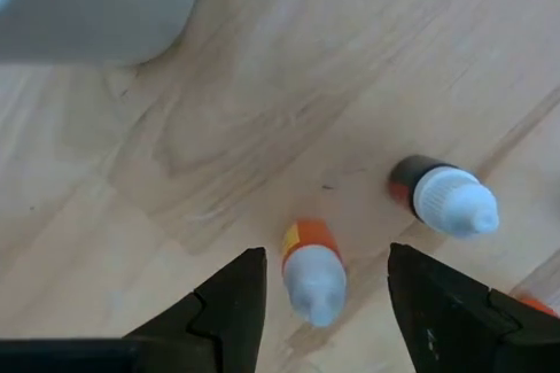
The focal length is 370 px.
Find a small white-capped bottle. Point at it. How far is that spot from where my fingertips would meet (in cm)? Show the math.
Where the fingertips would meet: at (324, 255), depth: about 11.0 cm
Small white-capped bottle: at (313, 271), depth: about 9.4 cm
Forward = object depth - fingertip depth = 9.4 - 11.0 = -1.6 cm
Right of the fingertips: about -0.4 cm
Down from the fingertips: about 0.2 cm
Distance = sqrt(forward^2 + right^2 + down^2) = sqrt((-1.6)^2 + (-0.4)^2 + 0.2^2) = 1.7 cm
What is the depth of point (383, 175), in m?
0.128
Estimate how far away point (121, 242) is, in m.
0.128
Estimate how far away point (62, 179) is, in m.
0.123
